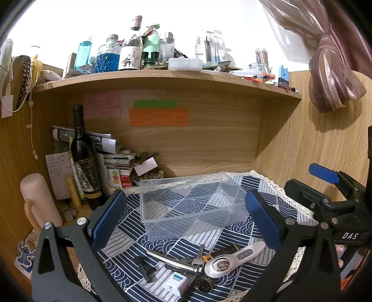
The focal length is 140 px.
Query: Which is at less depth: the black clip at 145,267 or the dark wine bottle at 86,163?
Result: black clip
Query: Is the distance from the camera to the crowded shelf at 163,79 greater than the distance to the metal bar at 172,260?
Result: yep
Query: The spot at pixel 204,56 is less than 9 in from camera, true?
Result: nope
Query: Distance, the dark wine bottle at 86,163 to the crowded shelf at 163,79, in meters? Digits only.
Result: 0.263
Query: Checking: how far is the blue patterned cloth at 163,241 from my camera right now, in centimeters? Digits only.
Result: 26.0
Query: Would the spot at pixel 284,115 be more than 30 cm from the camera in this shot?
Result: yep
